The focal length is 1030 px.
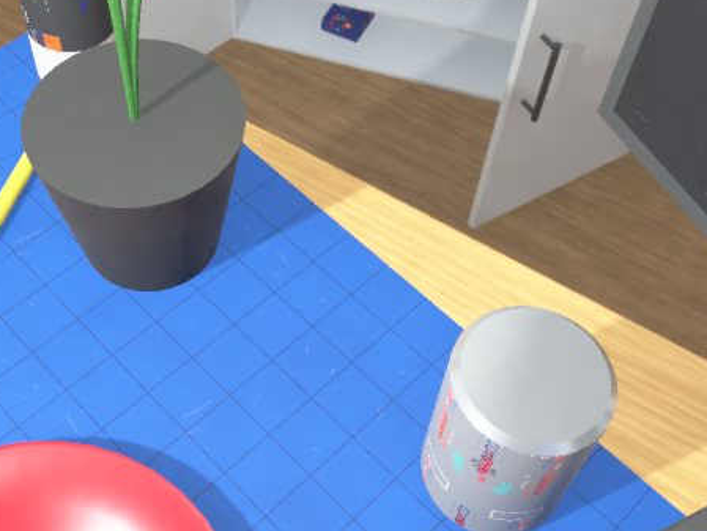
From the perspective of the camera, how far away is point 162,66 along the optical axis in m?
0.552

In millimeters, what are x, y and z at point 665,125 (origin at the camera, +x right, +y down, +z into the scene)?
(142, -64, 476)

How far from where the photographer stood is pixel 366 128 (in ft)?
6.104

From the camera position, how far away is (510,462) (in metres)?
0.452

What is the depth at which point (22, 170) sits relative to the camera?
62.5 centimetres

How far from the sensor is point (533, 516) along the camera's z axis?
0.508 metres

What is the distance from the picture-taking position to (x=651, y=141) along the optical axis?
0.490m

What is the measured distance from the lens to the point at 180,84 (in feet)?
1.790

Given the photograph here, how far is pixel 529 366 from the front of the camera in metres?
0.462

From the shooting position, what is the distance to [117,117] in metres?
0.530

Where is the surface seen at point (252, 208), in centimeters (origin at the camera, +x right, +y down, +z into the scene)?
(-6.3, -3.5, 63.4)
